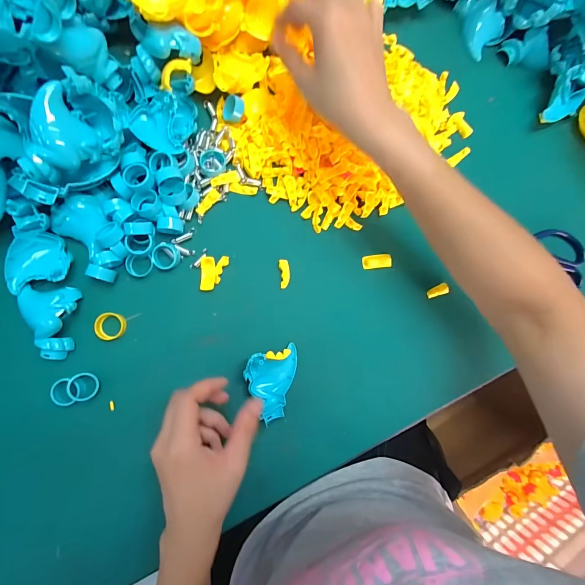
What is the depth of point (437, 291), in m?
0.356
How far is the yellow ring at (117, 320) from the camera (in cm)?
31.2
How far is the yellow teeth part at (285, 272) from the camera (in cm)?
33.9
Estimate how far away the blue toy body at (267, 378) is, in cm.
31.7
